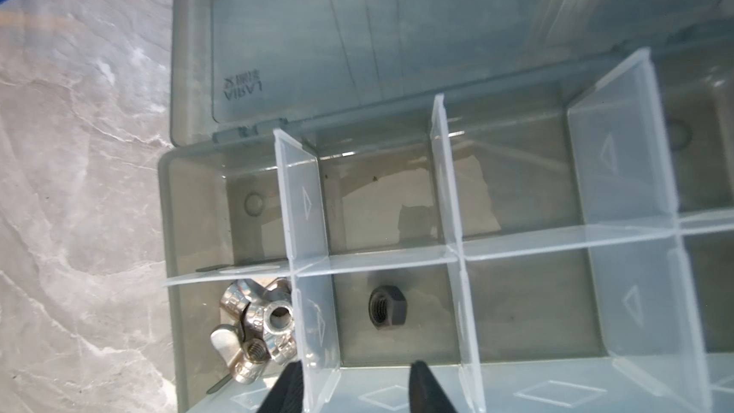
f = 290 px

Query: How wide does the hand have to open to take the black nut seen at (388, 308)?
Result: 2.4cm
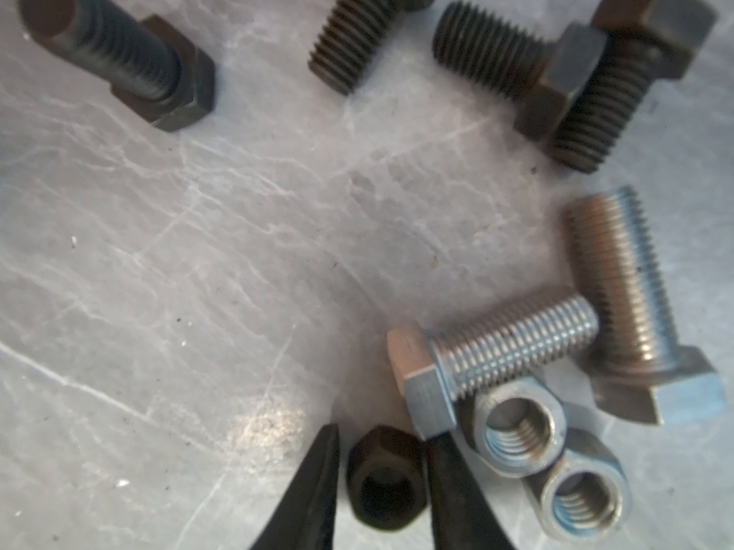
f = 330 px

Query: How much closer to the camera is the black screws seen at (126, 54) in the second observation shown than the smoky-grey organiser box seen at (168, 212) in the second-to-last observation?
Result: 8.9cm
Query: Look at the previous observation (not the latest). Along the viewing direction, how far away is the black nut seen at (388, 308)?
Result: 16.7cm
